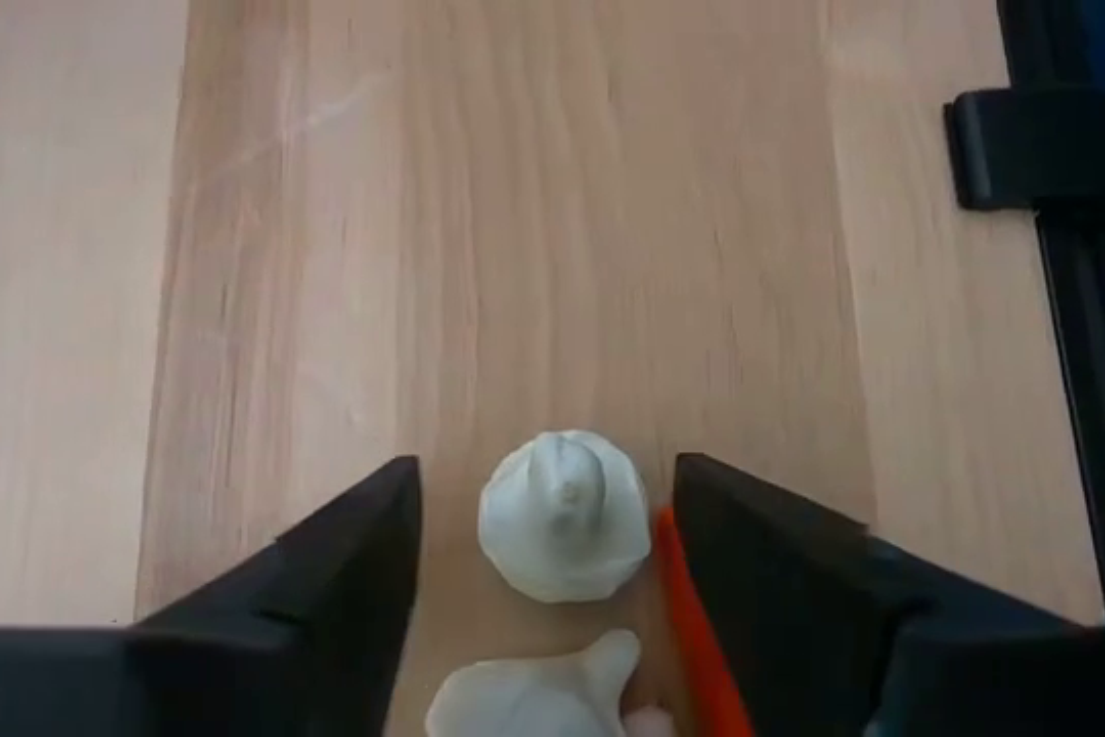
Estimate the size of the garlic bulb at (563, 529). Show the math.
Physical size ≈ 3.0 cm
Opposite edges: (558, 433), (568, 601)
Size in pixels = √((568 − 558)² + (601 − 433)²) = 168 px
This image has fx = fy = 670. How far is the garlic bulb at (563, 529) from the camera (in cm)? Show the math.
Distance = focal length × physical size / size in pixels = 670 × 3.0 / 168 = 12.0 cm
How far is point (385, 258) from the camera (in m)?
0.133
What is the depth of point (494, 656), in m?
0.120
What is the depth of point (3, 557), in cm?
11.8
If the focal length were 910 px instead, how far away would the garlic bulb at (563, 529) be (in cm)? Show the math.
Distance = focal length × physical size / size in pixels = 910 × 3.0 / 168 = 16.2 cm
